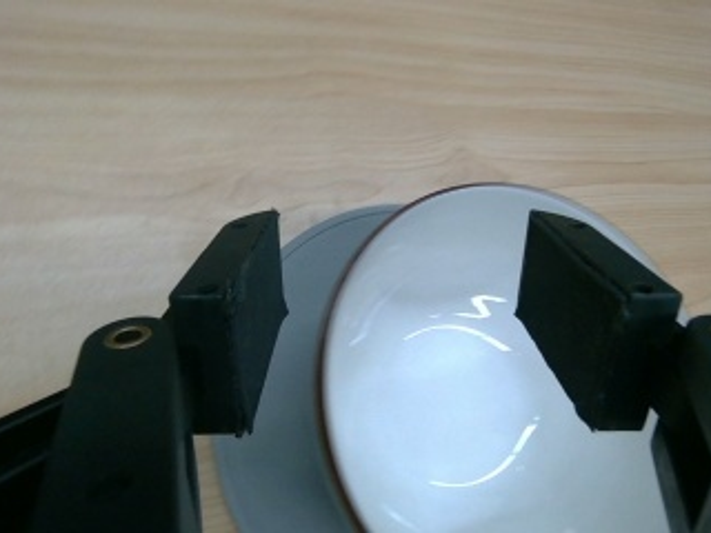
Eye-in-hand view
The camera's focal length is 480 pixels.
<question>which is deeper the surface at (303, 296) or the surface at (701, 238)</question>
<answer>Looking at the surface at (303, 296) and the surface at (701, 238), the one further back is the surface at (701, 238).</answer>
<question>Would you say the surface at (572, 272) or the surface at (641, 74) is farther from the camera?</question>
<answer>Checking the surface at (572, 272) against the surface at (641, 74), the farther from the camera turns out to be the surface at (641, 74).</answer>
<question>Pick the nearer of the surface at (652, 218) and the surface at (318, 298).</question>
<answer>The surface at (652, 218) and the surface at (318, 298) differ in depth, and the closer of them is the surface at (318, 298).</answer>
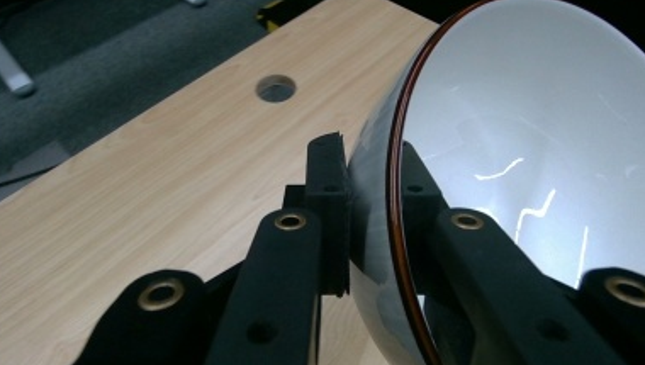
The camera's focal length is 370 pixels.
<question>which is deeper the surface at (274, 107) or the bowl at pixel (554, 145)</question>
<answer>Looking at the surface at (274, 107) and the bowl at pixel (554, 145), the one further back is the surface at (274, 107).</answer>
<question>Would you say the surface at (494, 190) or the surface at (211, 60) is farther from the camera?</question>
<answer>Checking the surface at (494, 190) against the surface at (211, 60), the farther from the camera turns out to be the surface at (211, 60).</answer>
<question>Pick the nearer of the surface at (459, 21) and the surface at (452, 182).</question>
<answer>The surface at (459, 21) and the surface at (452, 182) differ in depth, and the closer of them is the surface at (459, 21).</answer>
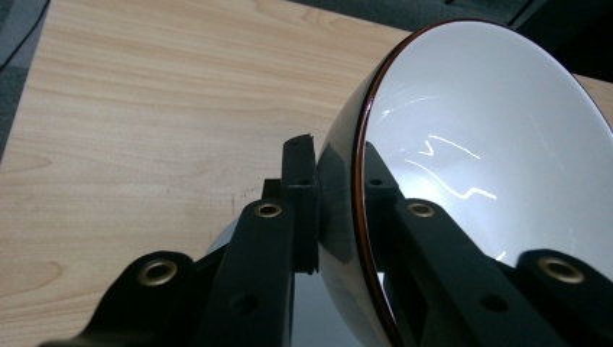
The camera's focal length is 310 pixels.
<question>which is deeper the surface at (149, 71) or the bowl at pixel (470, 166)</question>
<answer>Looking at the surface at (149, 71) and the bowl at pixel (470, 166), the one further back is the surface at (149, 71).</answer>
<question>Would you say the surface at (259, 172) or the surface at (220, 276) is farther from the camera?</question>
<answer>Checking the surface at (259, 172) against the surface at (220, 276), the farther from the camera turns out to be the surface at (259, 172).</answer>
